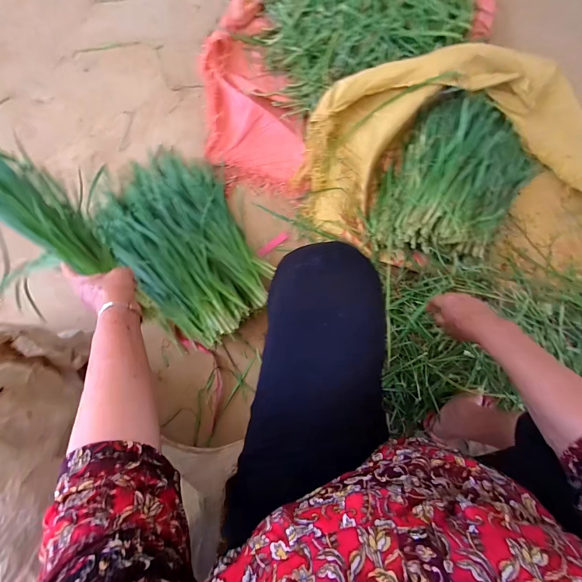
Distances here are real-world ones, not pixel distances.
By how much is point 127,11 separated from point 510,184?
46.10 inches

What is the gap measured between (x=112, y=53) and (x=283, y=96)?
0.498 m

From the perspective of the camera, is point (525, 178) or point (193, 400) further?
point (525, 178)

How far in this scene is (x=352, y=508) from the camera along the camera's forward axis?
251mm

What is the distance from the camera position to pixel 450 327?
0.496 meters

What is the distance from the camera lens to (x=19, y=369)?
1.641 feet

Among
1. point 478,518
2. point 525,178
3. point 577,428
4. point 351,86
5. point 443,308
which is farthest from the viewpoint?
point 525,178

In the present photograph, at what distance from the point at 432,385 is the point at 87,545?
0.719 m

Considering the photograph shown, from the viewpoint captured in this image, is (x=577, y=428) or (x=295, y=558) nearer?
(x=295, y=558)

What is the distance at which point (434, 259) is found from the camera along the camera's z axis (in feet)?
2.413

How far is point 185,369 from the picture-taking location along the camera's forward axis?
760 millimetres

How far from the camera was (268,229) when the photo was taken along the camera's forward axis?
31.77 inches

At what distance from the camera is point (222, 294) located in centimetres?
66.7

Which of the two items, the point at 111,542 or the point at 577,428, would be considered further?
the point at 577,428

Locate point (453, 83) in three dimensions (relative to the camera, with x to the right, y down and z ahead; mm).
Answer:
(424, -544, 782)

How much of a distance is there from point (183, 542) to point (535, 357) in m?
0.442

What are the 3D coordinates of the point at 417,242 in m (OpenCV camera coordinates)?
(0.293, -0.114, 0.707)

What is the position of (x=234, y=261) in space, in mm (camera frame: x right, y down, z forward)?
(-130, -70, 697)

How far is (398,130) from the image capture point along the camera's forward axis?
2.550 feet

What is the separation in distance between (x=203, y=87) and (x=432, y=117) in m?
0.619

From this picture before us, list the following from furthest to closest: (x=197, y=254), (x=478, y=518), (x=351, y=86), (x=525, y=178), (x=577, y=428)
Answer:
(x=525, y=178), (x=351, y=86), (x=197, y=254), (x=577, y=428), (x=478, y=518)

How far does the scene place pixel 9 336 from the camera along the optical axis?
0.550 meters

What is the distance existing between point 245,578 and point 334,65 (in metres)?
0.993
